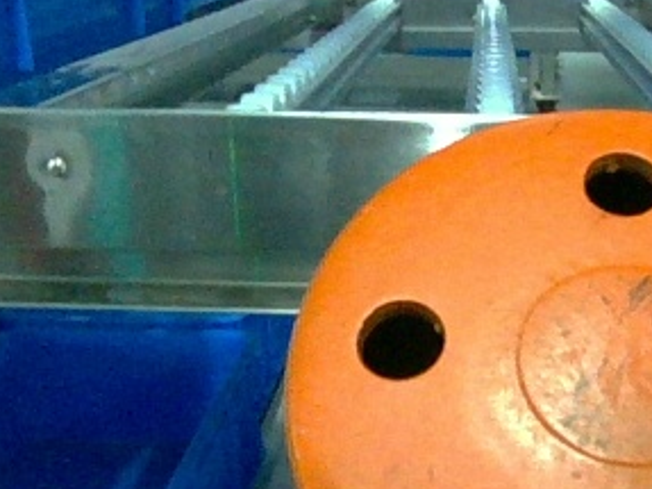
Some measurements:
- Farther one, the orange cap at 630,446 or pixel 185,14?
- Pixel 185,14 is deeper.
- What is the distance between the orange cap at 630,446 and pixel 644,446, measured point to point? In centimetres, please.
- Best guess: 0.1 cm.
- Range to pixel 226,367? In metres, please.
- It's about 1.119 m away.
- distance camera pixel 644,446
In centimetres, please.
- About 6.0 cm from the camera.
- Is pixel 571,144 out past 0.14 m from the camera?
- No
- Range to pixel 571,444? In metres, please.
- It's about 0.061 m away.
